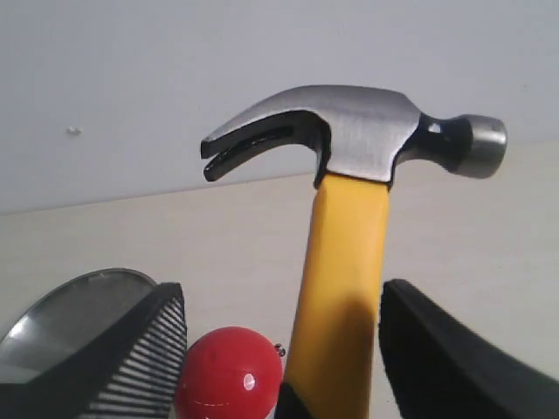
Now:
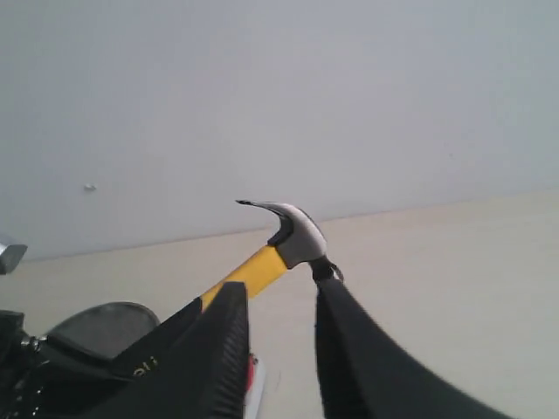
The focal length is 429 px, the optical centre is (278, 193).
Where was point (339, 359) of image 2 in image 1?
on the gripper
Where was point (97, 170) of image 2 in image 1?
[83, 111]
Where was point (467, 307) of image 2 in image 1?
[545, 283]
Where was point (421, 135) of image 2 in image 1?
[487, 61]
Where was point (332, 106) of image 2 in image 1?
[374, 25]
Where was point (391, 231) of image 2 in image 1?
[440, 182]
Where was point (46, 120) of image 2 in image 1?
[14, 50]
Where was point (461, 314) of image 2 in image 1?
[538, 292]
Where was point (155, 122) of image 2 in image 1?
[149, 50]
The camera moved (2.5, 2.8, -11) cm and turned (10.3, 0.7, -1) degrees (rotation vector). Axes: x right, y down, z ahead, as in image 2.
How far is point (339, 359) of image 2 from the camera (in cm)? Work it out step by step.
Same point in image 1: it moves with the camera, so can't triangulate
Depth by eye ≈ 8.9 cm
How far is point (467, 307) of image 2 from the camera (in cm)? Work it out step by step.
Same point in image 1: (545, 283)
Lens distortion: small
Without the rotation = (545, 283) rotated by (-10.3, -0.7, 1) degrees = (550, 372)
Disparity in x = 550 - 467 = 83 px
Pixels from centre = 550 - 278 = 272 px
Depth = (focal length · move right - pixels from centre · move ahead) / disparity = (429 · 2.5 - 272 · (-11)) / 83 = (1072.5 - (-2992)) / 83 = 4064.5 / 83 = 49.0 cm
